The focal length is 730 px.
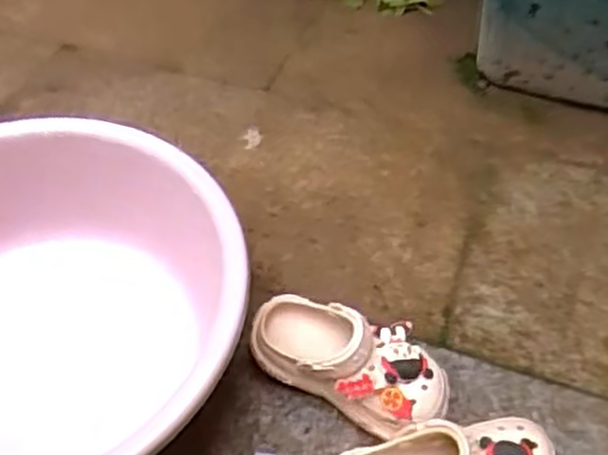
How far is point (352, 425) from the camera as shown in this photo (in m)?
0.639

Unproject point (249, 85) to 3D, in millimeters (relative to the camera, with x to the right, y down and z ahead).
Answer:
(-72, -188, 954)

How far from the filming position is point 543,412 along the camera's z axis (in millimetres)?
650

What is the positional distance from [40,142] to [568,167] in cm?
57.9

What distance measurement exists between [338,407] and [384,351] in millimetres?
66

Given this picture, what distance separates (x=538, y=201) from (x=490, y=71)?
196 millimetres

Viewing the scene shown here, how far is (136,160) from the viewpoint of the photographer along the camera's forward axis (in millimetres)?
686

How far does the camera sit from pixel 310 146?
2.850 ft

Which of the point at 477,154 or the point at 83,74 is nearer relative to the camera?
the point at 477,154

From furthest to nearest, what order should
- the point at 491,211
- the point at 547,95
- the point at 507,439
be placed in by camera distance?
1. the point at 547,95
2. the point at 491,211
3. the point at 507,439

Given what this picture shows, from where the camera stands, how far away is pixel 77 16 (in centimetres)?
101.0

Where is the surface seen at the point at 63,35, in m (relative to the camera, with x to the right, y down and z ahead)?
(-0.339, -0.272, 1.001)

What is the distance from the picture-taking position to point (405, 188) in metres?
0.820

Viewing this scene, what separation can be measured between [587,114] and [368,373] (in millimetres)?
477

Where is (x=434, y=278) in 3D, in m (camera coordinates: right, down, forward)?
(0.130, 0.050, 0.749)

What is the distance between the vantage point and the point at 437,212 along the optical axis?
0.796 meters

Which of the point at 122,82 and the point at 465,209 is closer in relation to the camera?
the point at 465,209

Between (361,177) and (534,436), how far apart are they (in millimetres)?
354

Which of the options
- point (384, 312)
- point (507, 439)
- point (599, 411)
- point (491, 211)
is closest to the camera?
point (507, 439)

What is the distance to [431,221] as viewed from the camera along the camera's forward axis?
789 millimetres

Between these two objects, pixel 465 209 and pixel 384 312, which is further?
pixel 465 209

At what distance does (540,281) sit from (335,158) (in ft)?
0.864

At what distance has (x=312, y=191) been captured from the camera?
824 millimetres
